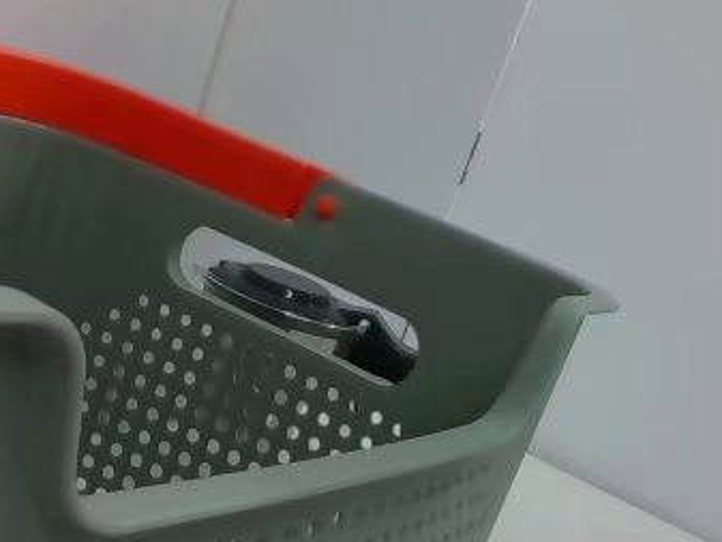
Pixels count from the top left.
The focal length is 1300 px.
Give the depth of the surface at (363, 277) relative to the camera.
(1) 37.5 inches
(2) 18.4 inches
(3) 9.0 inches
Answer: (2)
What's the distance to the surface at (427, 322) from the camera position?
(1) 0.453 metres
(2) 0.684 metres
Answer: (1)
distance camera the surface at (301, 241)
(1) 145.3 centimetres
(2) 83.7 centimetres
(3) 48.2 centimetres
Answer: (3)
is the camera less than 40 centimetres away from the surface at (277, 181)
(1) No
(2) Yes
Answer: (1)
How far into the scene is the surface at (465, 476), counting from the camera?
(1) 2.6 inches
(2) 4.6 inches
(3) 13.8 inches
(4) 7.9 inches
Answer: (3)
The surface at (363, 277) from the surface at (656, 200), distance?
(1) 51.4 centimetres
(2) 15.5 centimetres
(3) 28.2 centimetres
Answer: (1)
